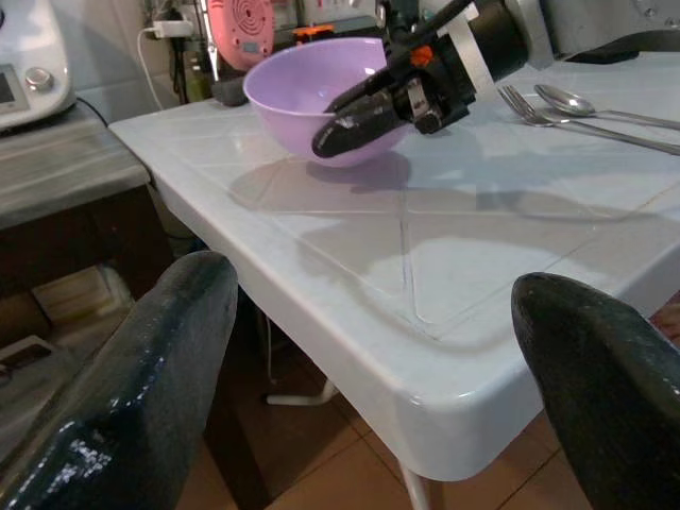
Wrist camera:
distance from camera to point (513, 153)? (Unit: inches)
14.0 in.
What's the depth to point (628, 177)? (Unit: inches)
11.7 in.
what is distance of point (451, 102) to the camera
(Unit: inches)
10.2 in.
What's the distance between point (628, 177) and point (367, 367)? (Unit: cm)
23.8 cm.
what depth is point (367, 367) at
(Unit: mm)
190 mm.
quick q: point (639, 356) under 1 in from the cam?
No.
